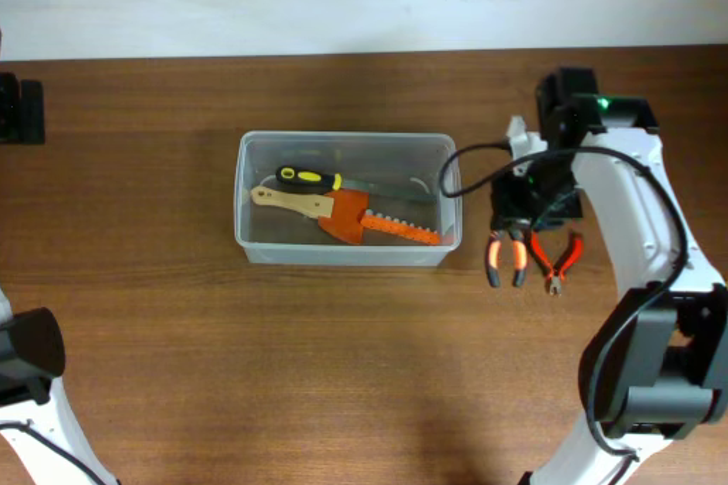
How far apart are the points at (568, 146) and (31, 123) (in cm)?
53.6
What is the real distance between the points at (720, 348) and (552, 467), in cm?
24.5
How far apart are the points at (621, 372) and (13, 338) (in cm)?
44.9
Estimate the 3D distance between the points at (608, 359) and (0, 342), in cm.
45.8
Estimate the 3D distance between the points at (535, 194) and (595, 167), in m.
0.151
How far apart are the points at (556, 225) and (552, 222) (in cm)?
0.6
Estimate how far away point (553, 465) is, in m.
0.652
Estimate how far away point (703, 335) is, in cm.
51.2
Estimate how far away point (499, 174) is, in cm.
77.8
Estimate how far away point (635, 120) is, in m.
0.591
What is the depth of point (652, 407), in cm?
49.3
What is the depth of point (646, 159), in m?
0.560
